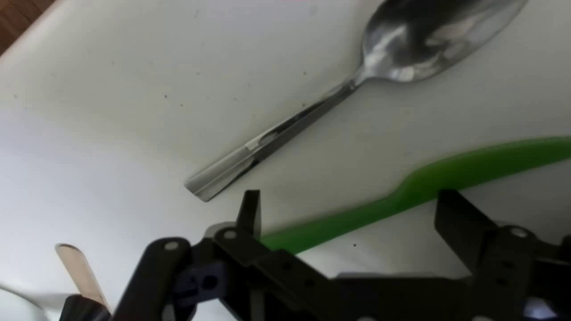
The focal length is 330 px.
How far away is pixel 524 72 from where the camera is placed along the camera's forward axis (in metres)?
0.127

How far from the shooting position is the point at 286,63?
132 mm

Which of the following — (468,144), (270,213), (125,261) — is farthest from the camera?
(125,261)

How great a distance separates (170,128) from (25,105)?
0.222 feet

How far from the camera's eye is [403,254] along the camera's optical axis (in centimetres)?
19.1

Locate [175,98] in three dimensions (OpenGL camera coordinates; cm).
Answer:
(-5.0, 2.8, -14.5)

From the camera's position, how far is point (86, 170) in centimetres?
17.2

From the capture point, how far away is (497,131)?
14.2cm

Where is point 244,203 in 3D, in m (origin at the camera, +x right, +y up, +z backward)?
(-0.018, -0.017, -0.140)

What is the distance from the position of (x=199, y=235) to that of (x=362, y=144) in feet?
0.365

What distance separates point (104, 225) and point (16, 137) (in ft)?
0.214

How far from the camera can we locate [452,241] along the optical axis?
145 mm

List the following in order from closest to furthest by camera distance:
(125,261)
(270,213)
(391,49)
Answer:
(391,49) < (270,213) < (125,261)

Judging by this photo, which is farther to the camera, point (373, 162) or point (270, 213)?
point (270, 213)

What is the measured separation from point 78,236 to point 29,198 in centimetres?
3.5

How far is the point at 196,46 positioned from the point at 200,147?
0.048 m

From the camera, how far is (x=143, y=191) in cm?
17.7

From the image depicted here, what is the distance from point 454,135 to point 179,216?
5.84 inches

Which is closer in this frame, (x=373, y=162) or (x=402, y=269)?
(x=373, y=162)

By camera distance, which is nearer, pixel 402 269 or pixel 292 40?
pixel 292 40

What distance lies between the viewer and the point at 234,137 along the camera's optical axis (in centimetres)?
15.4

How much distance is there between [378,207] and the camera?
16.6 cm

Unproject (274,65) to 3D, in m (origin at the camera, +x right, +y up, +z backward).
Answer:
(-0.005, 0.040, -0.133)
